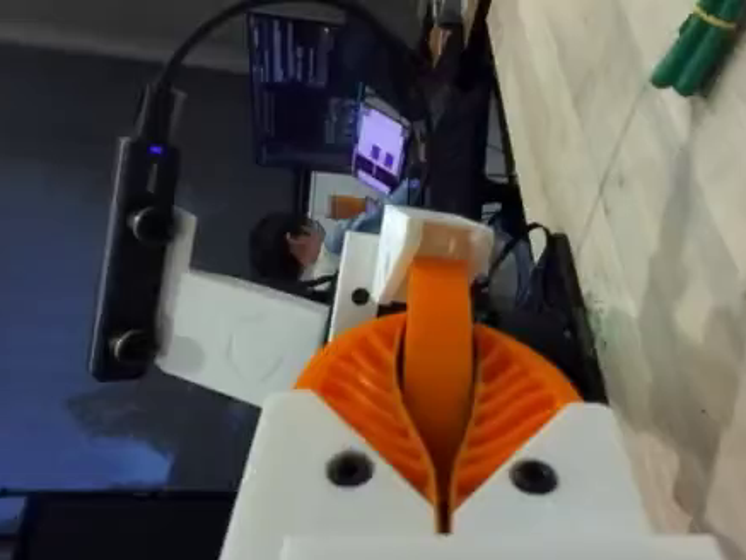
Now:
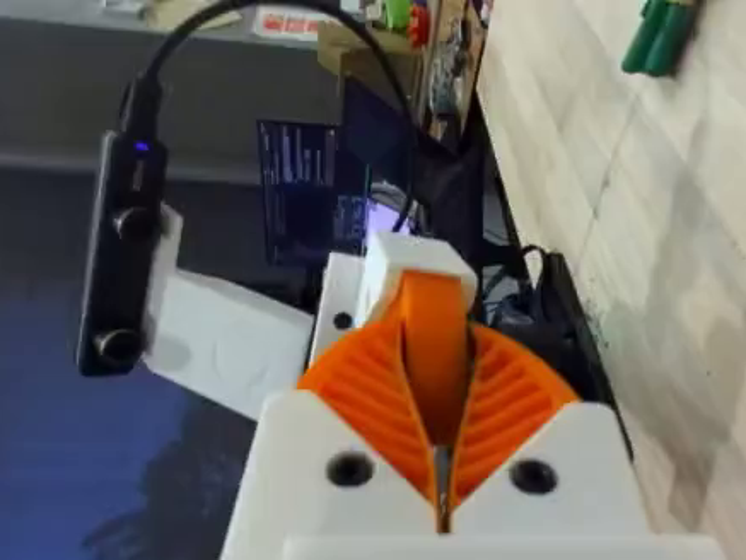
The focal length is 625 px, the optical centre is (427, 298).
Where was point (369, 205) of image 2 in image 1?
[363, 110]
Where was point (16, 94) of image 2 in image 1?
out of view
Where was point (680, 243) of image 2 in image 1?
[689, 272]
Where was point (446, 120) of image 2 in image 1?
[449, 29]
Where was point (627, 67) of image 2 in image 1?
[656, 80]
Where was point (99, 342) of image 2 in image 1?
[114, 344]
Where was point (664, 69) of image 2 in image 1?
[695, 88]
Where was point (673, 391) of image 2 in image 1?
[665, 410]
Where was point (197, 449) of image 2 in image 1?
hidden
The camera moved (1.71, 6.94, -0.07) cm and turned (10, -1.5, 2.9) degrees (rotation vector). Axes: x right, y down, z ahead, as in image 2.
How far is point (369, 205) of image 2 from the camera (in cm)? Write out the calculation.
Match in image 1: (363, 110)
Lens distortion: small
Corrected for the turn = (363, 110) rotated by (-10, 1.5, -2.9) degrees = (375, 227)
Shift in y = 227 - 205 = 22 px
Pixels from centre = 227 - 298 = -71 px
Depth = (focal length * move down - pixels from centre * move ahead) / shift = (625 * 6.94 - (-71) * (-0.07)) / 22 = (4337.5 - 4.97) / 22 = 4332.53 / 22 = 196.9 cm
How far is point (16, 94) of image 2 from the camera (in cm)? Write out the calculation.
Match in image 1: out of view, so can't triangulate
Depth by eye: about 238.7 cm
